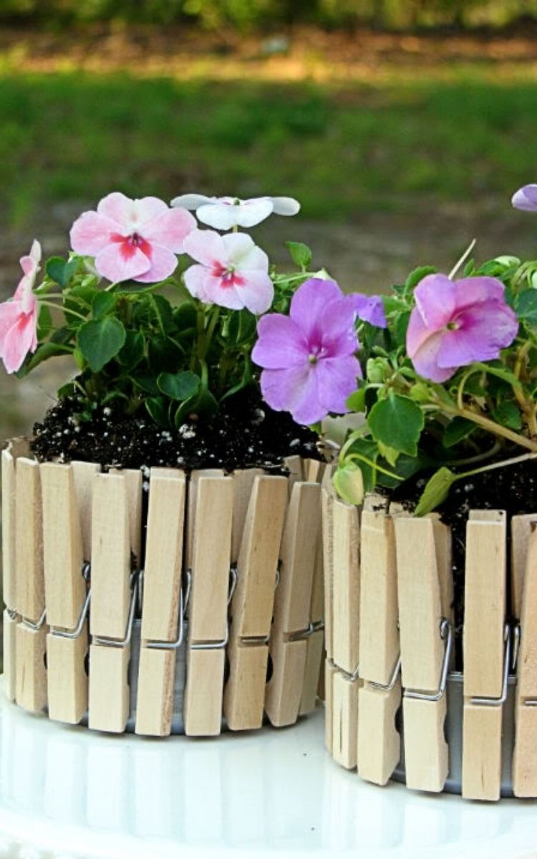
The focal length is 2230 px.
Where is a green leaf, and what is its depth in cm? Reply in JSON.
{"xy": [397, 422], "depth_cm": 56.7}
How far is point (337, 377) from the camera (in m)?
0.595
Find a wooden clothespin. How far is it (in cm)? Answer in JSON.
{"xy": [485, 654], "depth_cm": 58.6}
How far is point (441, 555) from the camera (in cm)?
58.9
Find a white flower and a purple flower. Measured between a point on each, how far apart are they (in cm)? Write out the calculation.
White flower: at (235, 210), depth ≈ 64.0 cm
Purple flower: at (310, 353), depth ≈ 60.2 cm
Gap in the image plane ≈ 4.7 cm
Depth gap = 64.0 − 60.2 = 3.8 cm
Distance = √(gap in the image plane² + depth gap²) = √(4.7² + 3.8²) = 6.0 cm
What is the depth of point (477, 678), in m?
0.588
